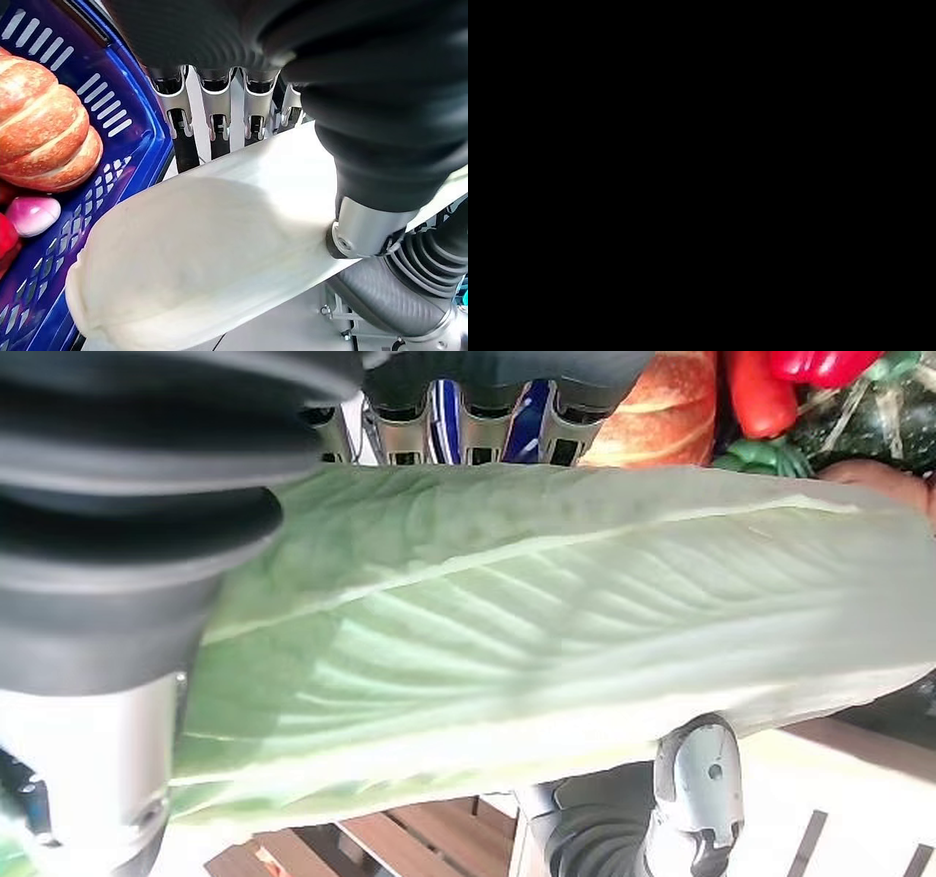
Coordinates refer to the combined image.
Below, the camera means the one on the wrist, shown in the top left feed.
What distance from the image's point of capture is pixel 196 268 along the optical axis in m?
0.112

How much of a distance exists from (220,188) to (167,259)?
0.046 meters

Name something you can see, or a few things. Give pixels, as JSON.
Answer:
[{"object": "small pink onion", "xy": [29, 215]}]

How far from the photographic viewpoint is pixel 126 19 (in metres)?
0.061

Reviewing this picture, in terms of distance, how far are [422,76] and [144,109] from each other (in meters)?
0.392

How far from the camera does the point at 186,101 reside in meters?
0.126

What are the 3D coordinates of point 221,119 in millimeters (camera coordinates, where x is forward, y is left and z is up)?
(145, 11, 44)

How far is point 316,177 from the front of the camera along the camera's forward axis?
128 millimetres

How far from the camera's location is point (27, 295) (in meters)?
0.249

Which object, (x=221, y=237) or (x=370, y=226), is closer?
(x=370, y=226)

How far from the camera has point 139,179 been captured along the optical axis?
1.064ft

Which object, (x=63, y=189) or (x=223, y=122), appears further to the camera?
(x=63, y=189)

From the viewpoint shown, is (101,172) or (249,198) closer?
(249,198)

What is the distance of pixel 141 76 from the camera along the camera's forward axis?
35.3 cm

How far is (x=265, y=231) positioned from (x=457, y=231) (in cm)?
12.5

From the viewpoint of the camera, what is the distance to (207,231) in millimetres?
119

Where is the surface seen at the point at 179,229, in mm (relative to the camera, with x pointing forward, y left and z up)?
(120, 32, -22)

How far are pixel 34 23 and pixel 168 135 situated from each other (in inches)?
8.54
